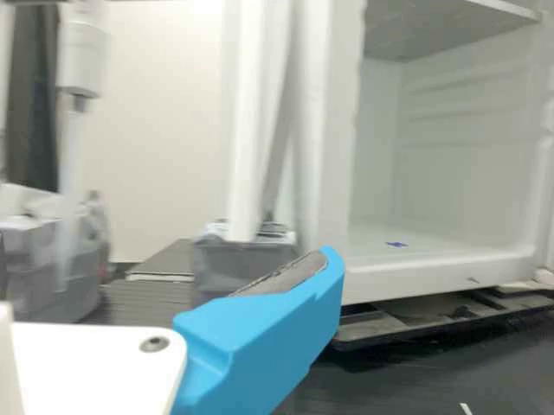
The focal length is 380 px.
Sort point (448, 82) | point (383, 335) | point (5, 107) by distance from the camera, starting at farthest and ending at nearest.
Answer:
point (5, 107)
point (448, 82)
point (383, 335)

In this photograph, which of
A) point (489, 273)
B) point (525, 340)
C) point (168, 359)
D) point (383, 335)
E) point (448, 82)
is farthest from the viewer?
point (448, 82)

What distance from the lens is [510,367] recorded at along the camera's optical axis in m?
0.33

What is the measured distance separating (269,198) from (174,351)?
0.34 meters

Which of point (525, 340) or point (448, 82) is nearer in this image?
point (525, 340)

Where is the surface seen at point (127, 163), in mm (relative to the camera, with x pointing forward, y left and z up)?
(1145, 461, 132)

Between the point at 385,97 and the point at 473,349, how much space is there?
43.7 cm

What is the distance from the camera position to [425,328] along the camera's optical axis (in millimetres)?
349

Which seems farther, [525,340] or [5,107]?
[5,107]

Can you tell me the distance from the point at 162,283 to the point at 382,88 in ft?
1.56

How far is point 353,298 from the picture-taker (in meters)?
0.36

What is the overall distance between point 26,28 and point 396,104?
103.8 cm

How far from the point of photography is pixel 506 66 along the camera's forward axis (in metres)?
0.49

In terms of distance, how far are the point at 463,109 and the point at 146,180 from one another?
0.90 metres

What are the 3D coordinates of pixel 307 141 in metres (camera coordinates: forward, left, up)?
(0.343, -0.025, 0.060)

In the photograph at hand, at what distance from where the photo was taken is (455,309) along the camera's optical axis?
0.41 meters

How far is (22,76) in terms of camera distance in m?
1.07

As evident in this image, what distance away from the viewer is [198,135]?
3.644ft

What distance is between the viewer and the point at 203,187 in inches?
44.44

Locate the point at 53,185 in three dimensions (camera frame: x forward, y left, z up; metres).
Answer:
(1.183, 0.704, 0.068)

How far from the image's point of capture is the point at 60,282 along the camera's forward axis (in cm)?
32.4

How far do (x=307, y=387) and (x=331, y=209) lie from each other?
14.7cm

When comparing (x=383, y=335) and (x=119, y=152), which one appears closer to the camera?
(x=383, y=335)
